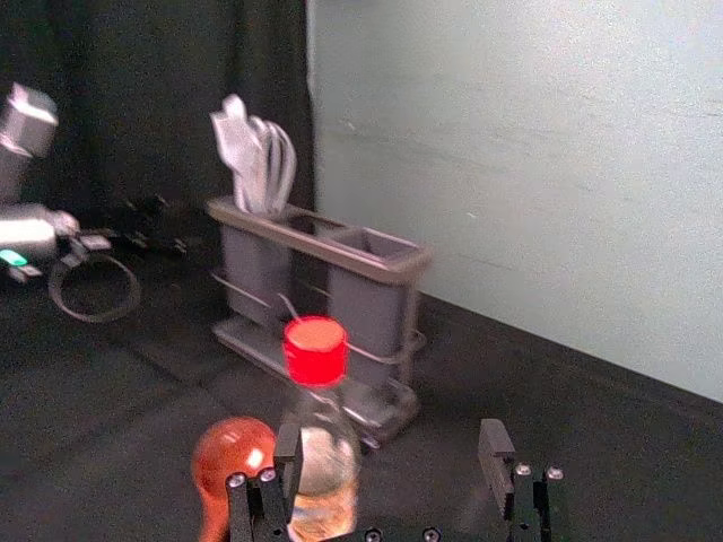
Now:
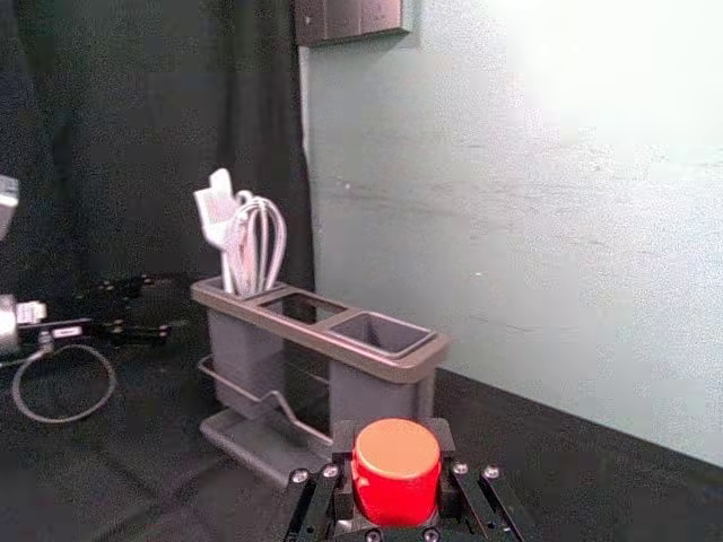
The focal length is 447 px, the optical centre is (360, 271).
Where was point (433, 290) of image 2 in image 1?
[428, 230]
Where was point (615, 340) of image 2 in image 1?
[593, 280]
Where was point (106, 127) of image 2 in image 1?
[117, 54]
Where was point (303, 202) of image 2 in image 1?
[306, 140]
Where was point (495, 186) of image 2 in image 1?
[492, 130]
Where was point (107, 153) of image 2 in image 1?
[118, 81]
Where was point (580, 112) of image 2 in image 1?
[579, 58]
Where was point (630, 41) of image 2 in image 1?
out of view
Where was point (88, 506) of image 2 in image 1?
[121, 386]
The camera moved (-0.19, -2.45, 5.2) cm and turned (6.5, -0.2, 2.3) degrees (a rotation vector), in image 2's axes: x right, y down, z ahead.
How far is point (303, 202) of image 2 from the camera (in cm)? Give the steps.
Match in image 1: (306, 140)
Lens distortion: small
Without the rotation = (306, 140) rotated by (-6.5, 0.2, -2.3) degrees = (305, 196)
Shift in y = 196 − 202 = -6 px, too small to triangulate
Depth by eye ≈ 103.3 cm
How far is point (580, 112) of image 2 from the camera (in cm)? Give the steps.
Match in image 1: (579, 58)
Lens distortion: small
Without the rotation = (579, 58) rotated by (-6.5, 0.2, -2.3) degrees = (563, 109)
Shift in x = 563 − 580 = -17 px
Pixels from centre = 563 − 360 = 203 px
Depth = (focal length × move right − pixels from centre × move ahead) ÷ shift = (447 × (-0.19) − 203 × 5.2) ÷ (-17) = (-84.93 − 1055.6) ÷ (-17) = -1140.53 ÷ (-17) = 67.1 cm
